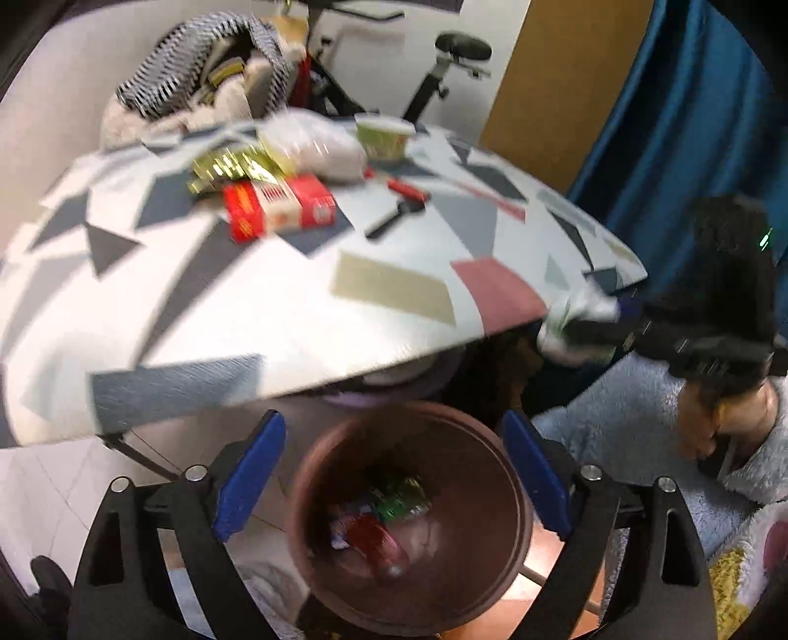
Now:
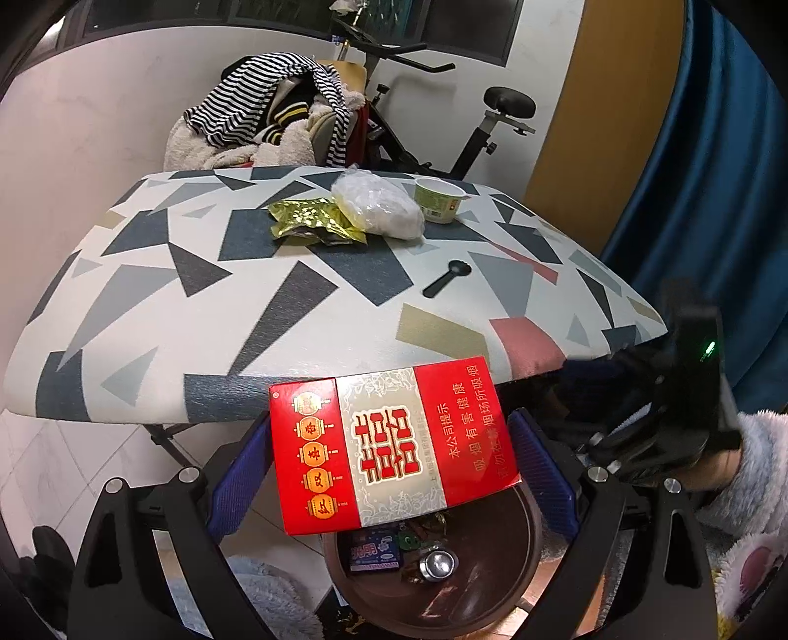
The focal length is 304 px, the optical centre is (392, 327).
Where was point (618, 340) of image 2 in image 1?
[599, 284]
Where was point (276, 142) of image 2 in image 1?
[212, 104]
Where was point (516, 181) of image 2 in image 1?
[471, 127]
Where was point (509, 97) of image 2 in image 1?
[462, 41]
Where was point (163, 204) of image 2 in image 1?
[86, 184]
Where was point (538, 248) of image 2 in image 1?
[500, 186]
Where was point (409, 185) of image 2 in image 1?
[350, 127]
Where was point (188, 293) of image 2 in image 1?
[99, 276]
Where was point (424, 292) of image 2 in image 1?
[367, 236]
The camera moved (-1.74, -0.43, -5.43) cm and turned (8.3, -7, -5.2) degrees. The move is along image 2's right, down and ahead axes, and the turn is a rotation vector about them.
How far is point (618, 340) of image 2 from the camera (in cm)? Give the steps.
In image 1: (599, 284)
Lens distortion: too large to triangulate
Depth by eye ≈ 33.2 cm
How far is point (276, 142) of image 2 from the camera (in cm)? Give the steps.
In image 1: (212, 104)
Lens distortion: too large to triangulate
Depth by eye ≈ 70.2 cm
